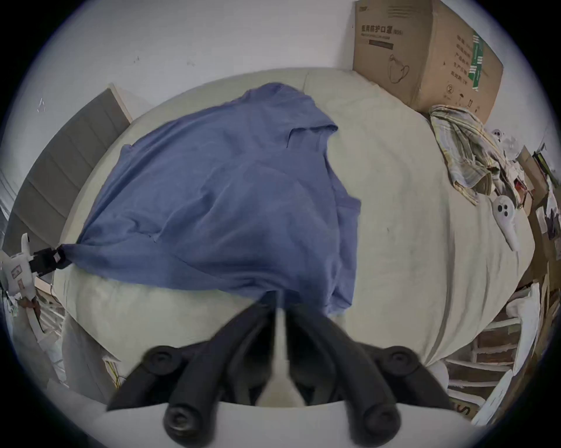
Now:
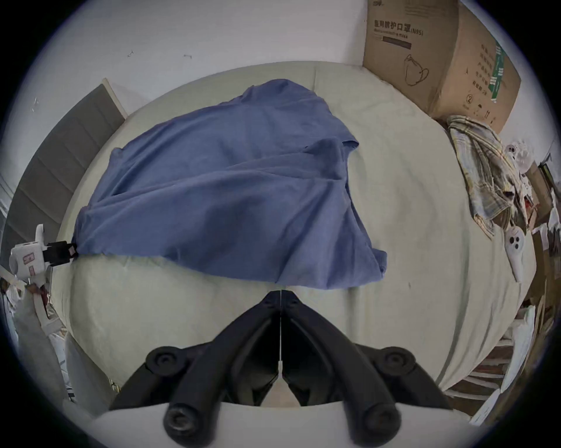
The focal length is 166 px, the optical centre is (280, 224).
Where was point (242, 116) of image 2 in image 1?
[241, 113]
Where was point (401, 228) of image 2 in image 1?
[376, 187]
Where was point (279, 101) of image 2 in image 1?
[273, 100]
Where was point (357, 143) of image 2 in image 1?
[336, 127]
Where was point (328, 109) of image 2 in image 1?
[314, 104]
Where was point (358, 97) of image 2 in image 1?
[344, 95]
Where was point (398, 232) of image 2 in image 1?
[374, 190]
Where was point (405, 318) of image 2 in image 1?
[389, 262]
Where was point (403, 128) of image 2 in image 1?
[384, 117]
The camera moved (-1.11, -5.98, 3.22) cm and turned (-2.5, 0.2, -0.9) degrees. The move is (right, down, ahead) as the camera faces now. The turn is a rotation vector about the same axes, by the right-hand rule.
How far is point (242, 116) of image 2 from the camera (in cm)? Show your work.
Match in image 1: (241, 113)
Lens distortion: too large to triangulate
Estimated depth ≈ 28.1 cm
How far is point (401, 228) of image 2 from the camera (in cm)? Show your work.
Match in image 1: (376, 187)
Lens distortion: too large to triangulate
Estimated depth ≈ 15.8 cm
